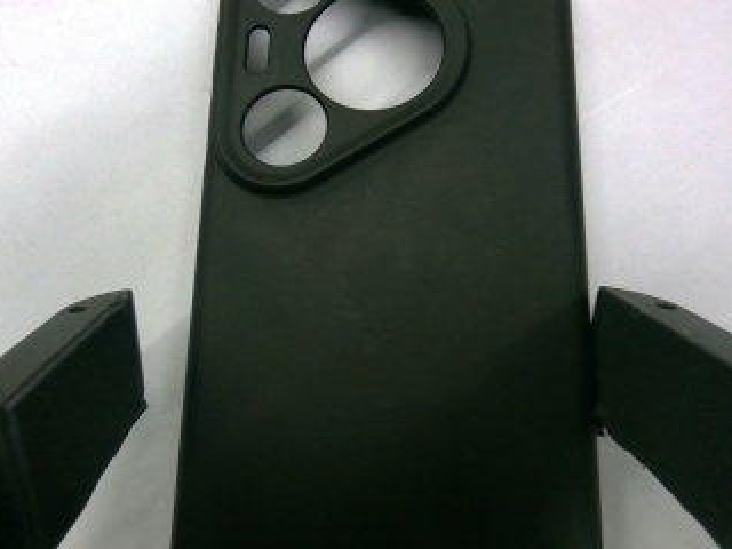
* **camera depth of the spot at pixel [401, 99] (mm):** 116
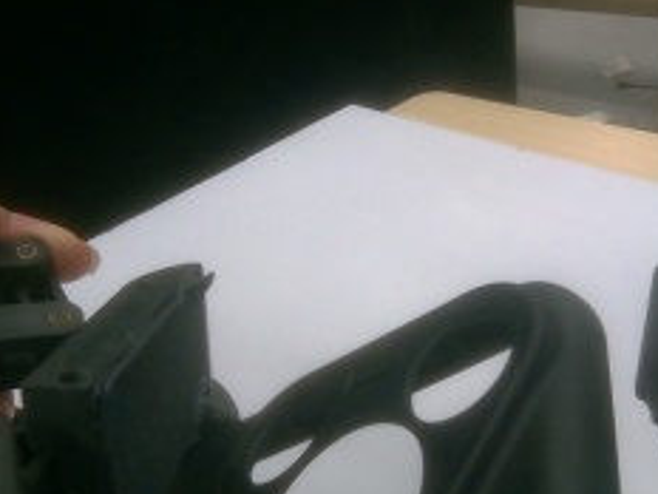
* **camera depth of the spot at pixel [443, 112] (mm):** 568
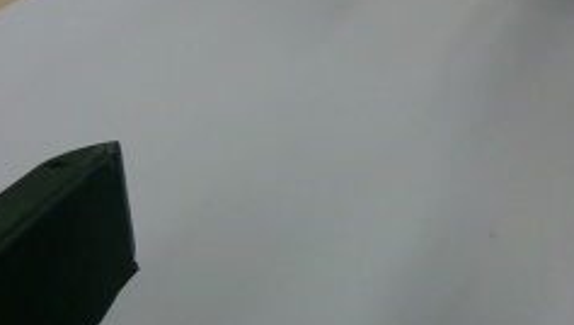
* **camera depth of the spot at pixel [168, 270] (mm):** 218
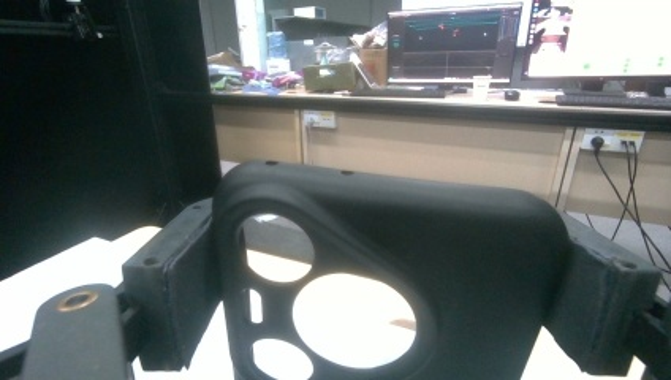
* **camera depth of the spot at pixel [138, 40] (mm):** 1283
